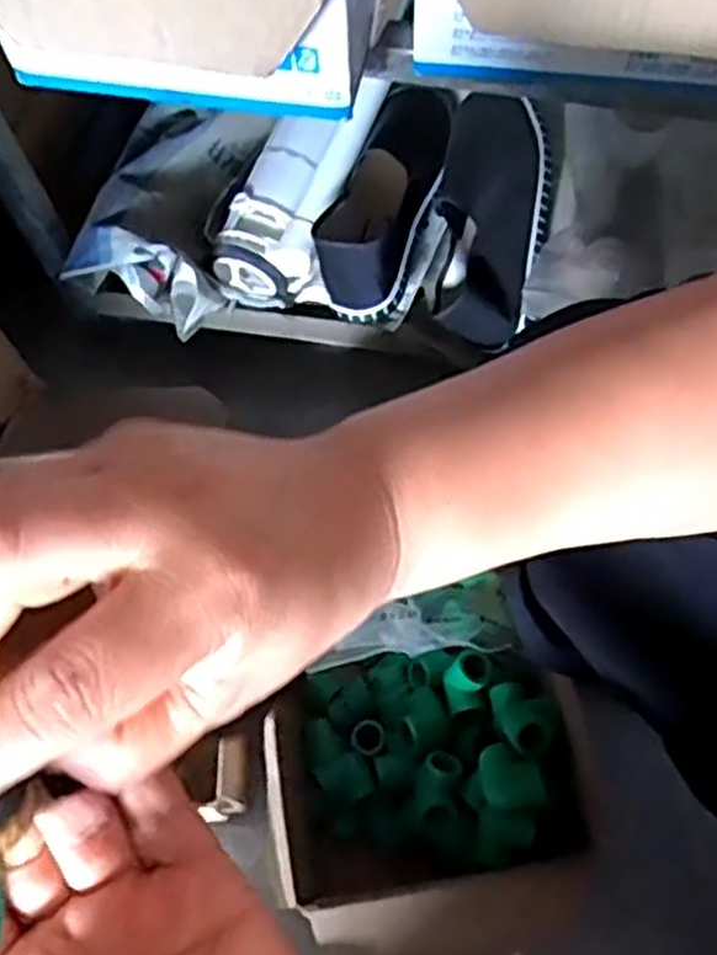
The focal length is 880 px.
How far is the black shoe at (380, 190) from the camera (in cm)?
83.2
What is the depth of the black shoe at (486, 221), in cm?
81.5
